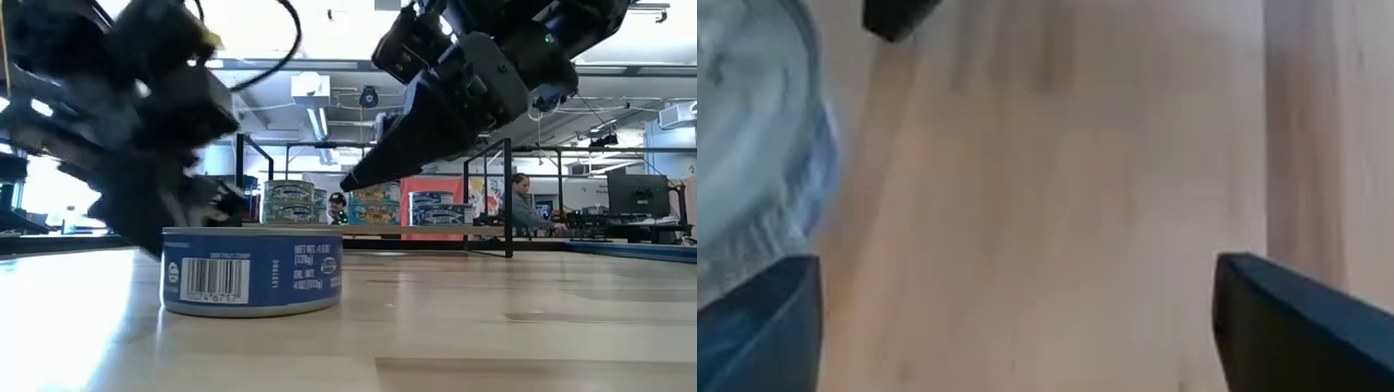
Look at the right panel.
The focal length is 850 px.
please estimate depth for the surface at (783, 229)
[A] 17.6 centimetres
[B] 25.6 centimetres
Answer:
[A] 17.6 centimetres
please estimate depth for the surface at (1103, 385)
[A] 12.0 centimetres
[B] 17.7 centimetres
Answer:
[B] 17.7 centimetres
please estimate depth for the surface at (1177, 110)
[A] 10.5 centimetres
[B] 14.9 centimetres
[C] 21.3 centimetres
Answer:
[C] 21.3 centimetres
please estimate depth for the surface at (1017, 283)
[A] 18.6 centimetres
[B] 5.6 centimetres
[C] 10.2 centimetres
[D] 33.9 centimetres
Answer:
[A] 18.6 centimetres
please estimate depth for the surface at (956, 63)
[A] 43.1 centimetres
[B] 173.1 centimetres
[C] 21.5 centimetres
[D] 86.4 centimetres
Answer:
[C] 21.5 centimetres
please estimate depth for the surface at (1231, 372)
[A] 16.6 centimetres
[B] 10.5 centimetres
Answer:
[B] 10.5 centimetres
